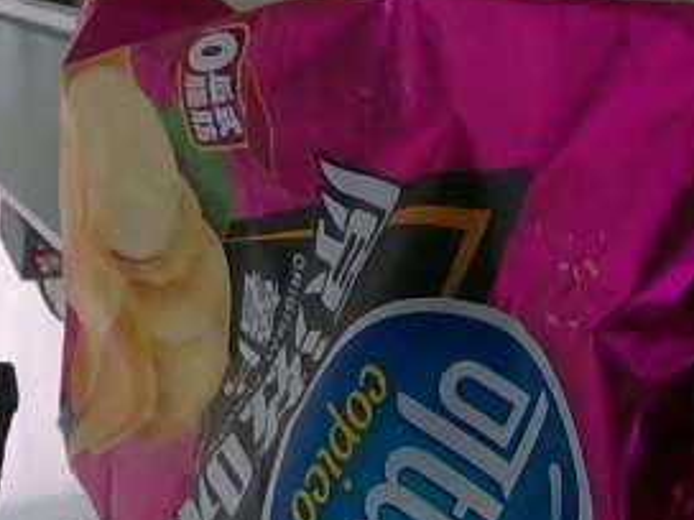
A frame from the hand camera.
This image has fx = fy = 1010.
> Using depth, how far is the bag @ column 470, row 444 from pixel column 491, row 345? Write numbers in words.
One centimetre.
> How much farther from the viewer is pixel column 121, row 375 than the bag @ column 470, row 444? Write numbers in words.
Nine centimetres.
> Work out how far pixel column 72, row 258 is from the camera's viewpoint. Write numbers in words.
Twenty-one centimetres.
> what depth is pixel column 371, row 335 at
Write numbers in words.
Thirteen centimetres.
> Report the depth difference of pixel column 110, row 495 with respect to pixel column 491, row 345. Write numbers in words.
Ten centimetres.
